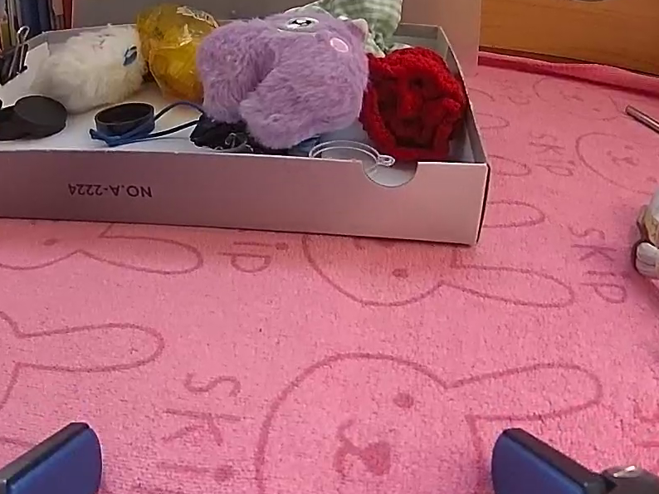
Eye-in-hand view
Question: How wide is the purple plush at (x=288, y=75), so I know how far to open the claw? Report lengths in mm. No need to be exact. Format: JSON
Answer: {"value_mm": 73}

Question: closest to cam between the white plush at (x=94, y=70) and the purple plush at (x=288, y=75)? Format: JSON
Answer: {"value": "purple plush"}

